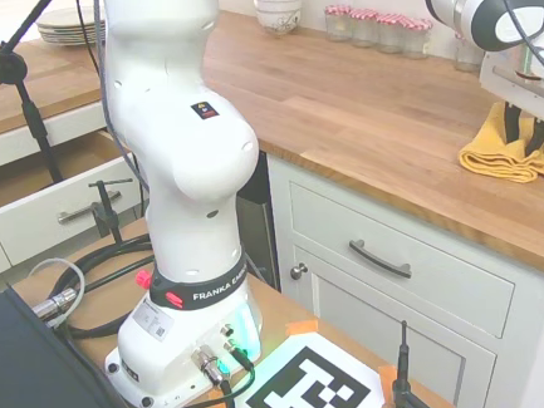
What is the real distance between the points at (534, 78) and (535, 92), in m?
0.027
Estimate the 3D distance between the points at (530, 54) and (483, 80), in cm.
14.3
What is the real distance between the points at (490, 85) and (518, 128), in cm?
8.7
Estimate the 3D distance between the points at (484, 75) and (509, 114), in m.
0.078
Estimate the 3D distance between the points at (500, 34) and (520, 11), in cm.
3.5
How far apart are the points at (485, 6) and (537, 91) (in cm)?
19.3
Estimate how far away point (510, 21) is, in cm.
62.5
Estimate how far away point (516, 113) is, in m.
0.810
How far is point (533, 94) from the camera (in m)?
0.754
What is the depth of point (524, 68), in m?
0.716
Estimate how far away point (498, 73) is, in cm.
80.3
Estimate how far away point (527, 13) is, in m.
0.622
